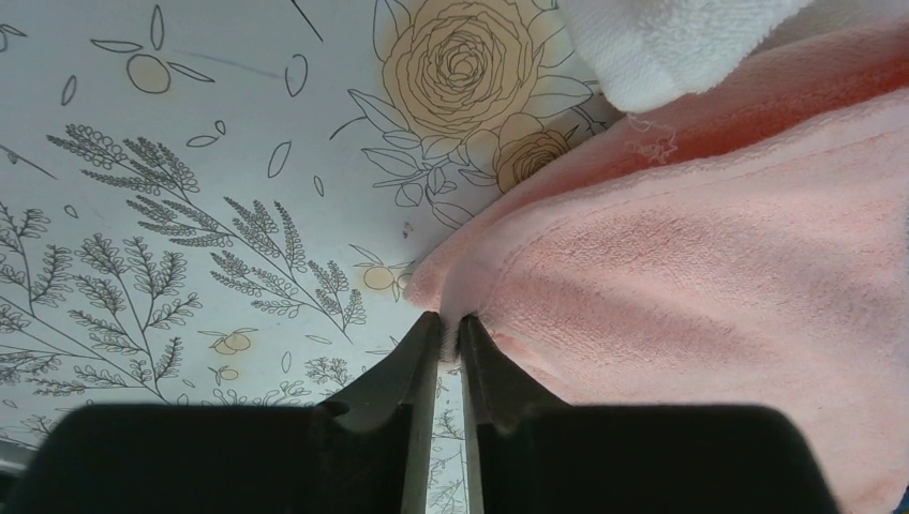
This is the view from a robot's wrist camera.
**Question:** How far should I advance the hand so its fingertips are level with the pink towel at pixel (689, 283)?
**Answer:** 1.1in.

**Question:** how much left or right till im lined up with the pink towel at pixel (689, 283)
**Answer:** Right: 3.7in.

